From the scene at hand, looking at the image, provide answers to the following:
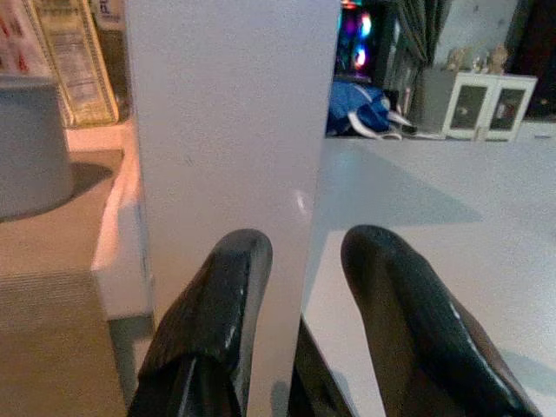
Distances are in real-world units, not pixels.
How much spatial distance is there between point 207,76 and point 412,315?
11.9cm

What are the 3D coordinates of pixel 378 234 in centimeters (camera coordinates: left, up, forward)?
(-2.6, -0.7, 9.3)

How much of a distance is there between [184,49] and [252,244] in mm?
88

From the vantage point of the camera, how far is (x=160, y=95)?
14.3cm

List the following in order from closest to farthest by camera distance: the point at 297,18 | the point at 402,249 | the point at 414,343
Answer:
the point at 414,343
the point at 402,249
the point at 297,18

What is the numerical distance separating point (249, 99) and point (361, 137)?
833 millimetres

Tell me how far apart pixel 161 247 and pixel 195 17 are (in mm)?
95

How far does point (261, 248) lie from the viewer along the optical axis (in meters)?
0.10

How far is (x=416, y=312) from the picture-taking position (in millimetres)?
65

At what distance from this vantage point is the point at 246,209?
0.557 ft

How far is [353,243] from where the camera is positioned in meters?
0.10

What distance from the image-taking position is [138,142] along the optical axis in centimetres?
15.1

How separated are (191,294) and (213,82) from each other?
10.3 cm

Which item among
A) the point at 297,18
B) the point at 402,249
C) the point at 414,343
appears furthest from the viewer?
the point at 297,18

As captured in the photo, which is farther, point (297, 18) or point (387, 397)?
point (297, 18)

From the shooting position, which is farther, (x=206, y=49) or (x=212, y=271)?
(x=206, y=49)

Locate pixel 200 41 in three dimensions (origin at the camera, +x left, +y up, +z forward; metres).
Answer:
(0.031, 0.064, 0.135)

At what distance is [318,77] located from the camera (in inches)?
6.08

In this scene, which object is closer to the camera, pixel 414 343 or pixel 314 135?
pixel 414 343

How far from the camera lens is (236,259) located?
78 millimetres

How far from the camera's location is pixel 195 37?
13.4 centimetres

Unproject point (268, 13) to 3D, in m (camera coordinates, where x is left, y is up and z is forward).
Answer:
(0.005, 0.073, 0.133)
